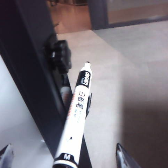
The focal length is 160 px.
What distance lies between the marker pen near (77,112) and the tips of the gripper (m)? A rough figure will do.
0.04 metres
